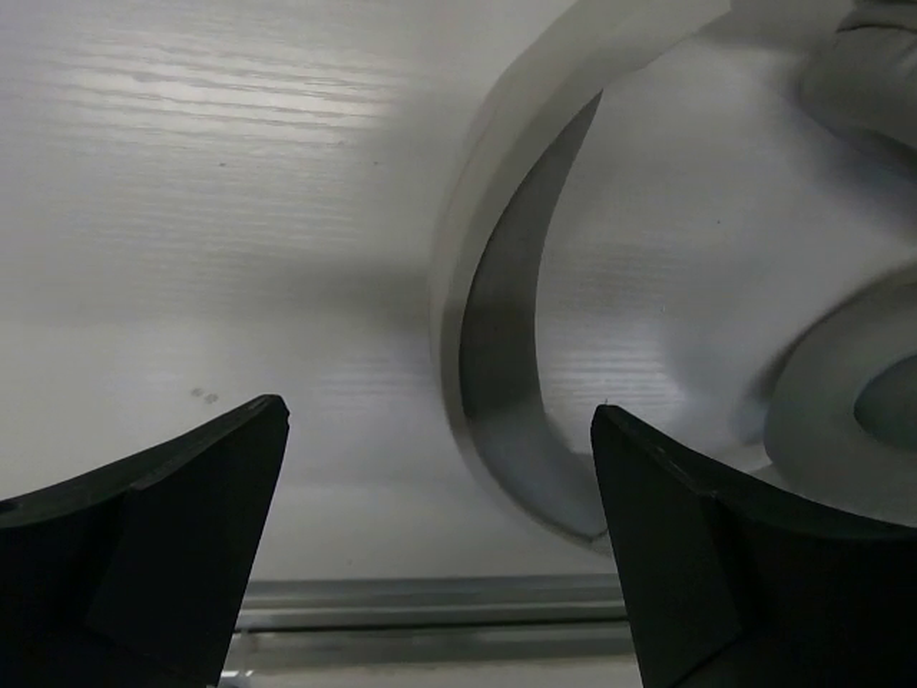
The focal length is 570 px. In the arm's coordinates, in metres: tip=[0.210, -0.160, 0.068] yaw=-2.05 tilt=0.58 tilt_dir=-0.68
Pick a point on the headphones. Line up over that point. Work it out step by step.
Headphones: pixel (536, 115)
Spot straight below the gripper: (421, 343)
Gap right in the picture: about 0.022 m
Gap up in the picture: about 0.072 m
Picture right, in the arm's axes = (cos(yaw), sin(yaw)) = (cos(-2.05), sin(-2.05)) = (-0.461, -0.887)
Picture up, in the arm's axes = (-sin(yaw), cos(yaw)) = (0.887, -0.461)
Move = gap right * picture right + gap up * picture up = 0.022 * (-0.461, -0.887) + 0.072 * (0.887, -0.461) = (0.054, -0.053) m
Target = tip + move = (0.210, -0.160) + (0.054, -0.053) = (0.264, -0.213) m
Distance to move = sqrt(0.054^2 + (-0.053)^2) = 0.076 m
Lined up before the move (within 0.02 m)? 0.076 >= 0.02, so no
